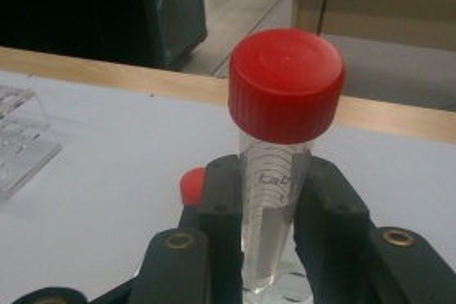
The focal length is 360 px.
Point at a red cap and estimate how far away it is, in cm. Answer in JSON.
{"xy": [287, 64], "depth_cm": 5.6}
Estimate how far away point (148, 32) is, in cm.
151.1
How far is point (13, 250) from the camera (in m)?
0.297
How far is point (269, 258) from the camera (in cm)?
10.8
